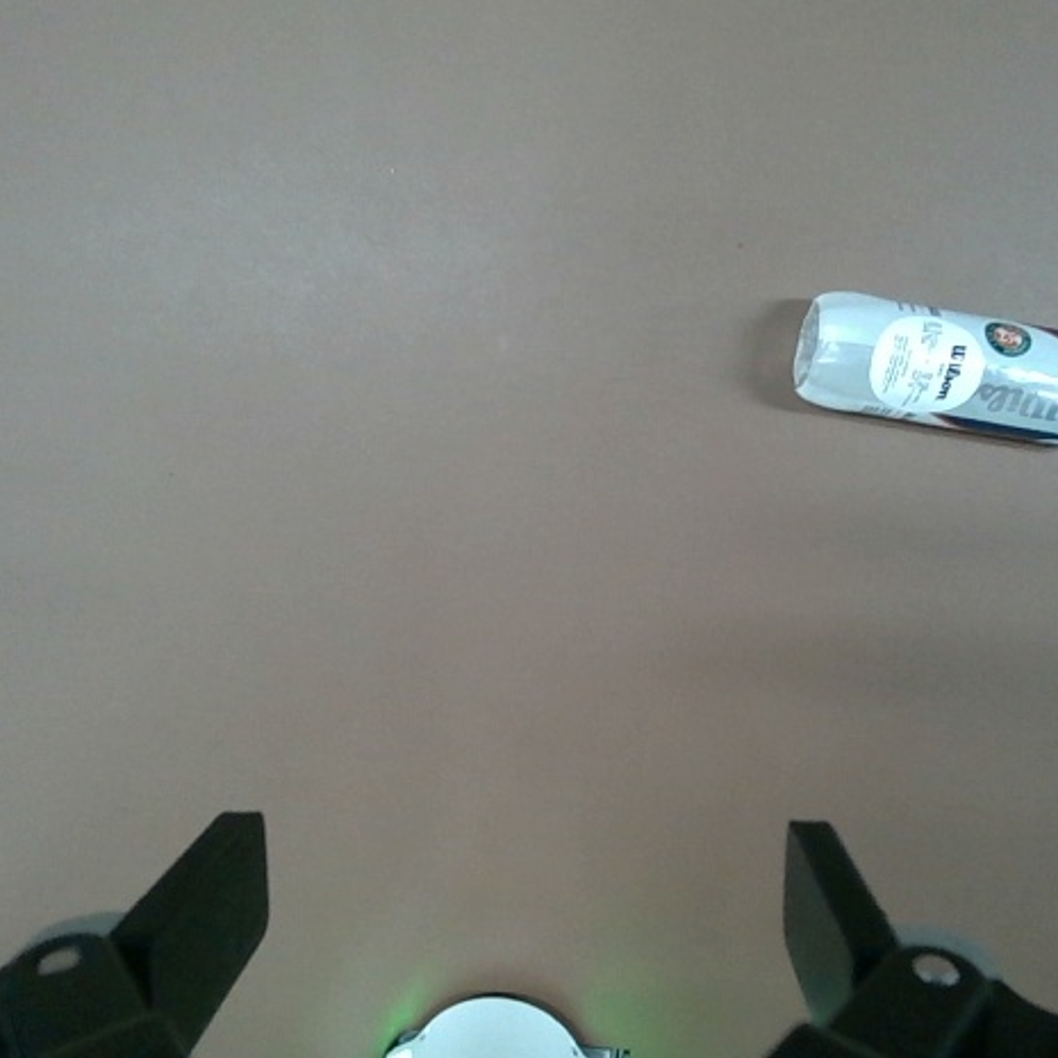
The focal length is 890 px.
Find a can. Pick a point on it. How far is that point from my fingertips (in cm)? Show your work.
Where the fingertips would meet: at (527, 871), depth: about 16.4 cm
Can: at (974, 376), depth: about 54.7 cm
Forward = object depth - fingertip depth = 54.7 - 16.4 = 38.3 cm
Right of the fingertips: about 25.5 cm
Down from the fingertips: about -16.3 cm
Straight-line distance = sqrt(forward^2 + right^2 + down^2) = sqrt(38.3^2 + 25.5^2 + (-16.3)^2) = 48.8 cm
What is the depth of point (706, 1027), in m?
0.724
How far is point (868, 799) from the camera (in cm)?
68.0
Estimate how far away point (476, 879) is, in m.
0.705
